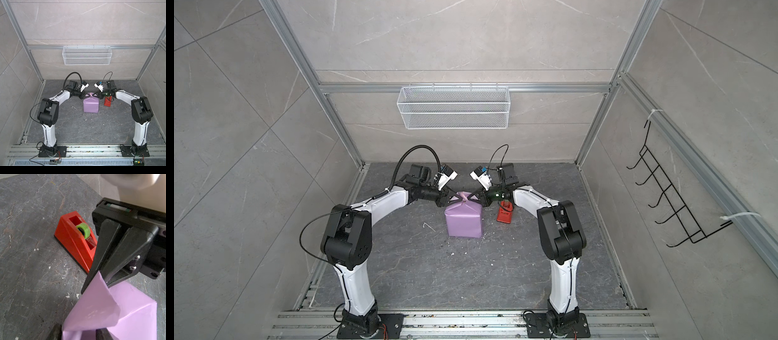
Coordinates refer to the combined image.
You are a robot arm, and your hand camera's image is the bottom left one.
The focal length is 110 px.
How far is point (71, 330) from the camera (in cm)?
7.8
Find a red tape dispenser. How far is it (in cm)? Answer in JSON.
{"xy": [75, 242], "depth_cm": 26.5}
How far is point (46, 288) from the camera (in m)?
0.232
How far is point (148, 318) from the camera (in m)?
0.122
